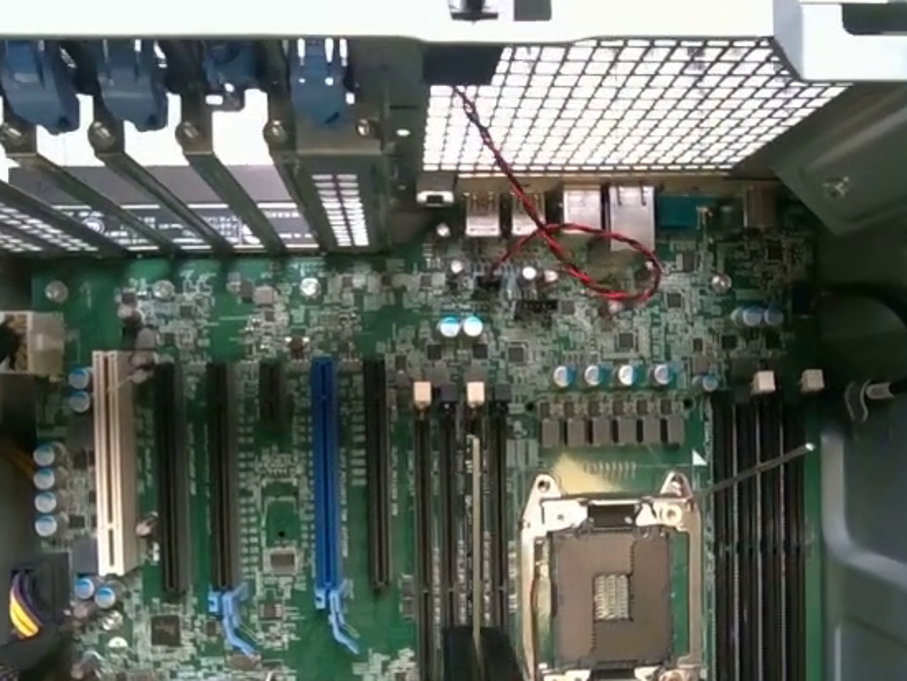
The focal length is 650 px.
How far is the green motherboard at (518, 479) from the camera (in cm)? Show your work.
True span ≈ 29.7 cm
Opposite edges: (63, 526), (781, 452)
Span in pixels = √((781 − 63)² + (526 − 452)²) = 722 px
Depth = focal length × true span / span in pixels = 650 × 29.7 / 722 = 26.7 cm
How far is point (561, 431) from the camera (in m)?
0.268
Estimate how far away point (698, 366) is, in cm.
27.0
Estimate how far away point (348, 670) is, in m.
0.266
